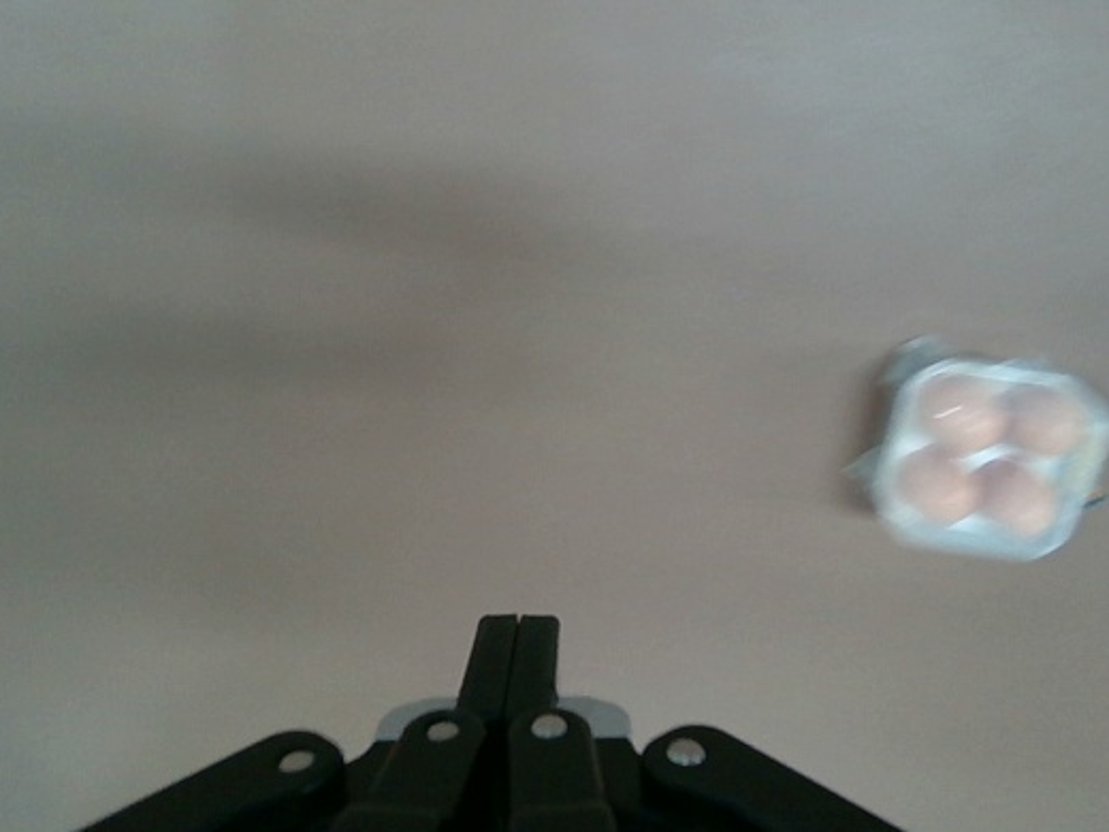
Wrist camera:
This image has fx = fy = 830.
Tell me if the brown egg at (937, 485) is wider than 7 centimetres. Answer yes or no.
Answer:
No
